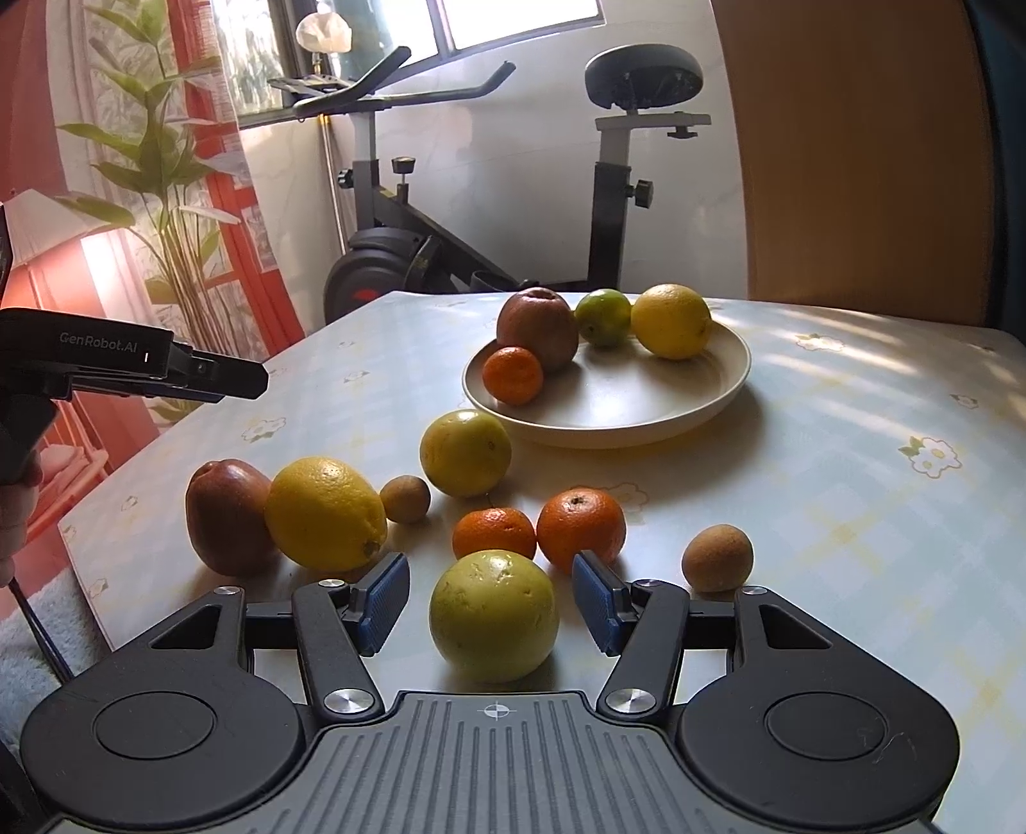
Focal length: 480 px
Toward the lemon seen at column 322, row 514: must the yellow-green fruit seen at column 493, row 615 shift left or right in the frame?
Left
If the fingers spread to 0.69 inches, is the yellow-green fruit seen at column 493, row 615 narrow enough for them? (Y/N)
N
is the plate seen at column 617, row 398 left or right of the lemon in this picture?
Right
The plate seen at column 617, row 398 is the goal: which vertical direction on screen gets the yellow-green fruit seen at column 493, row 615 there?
Up
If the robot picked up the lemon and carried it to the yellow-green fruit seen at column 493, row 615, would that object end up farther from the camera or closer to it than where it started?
Closer
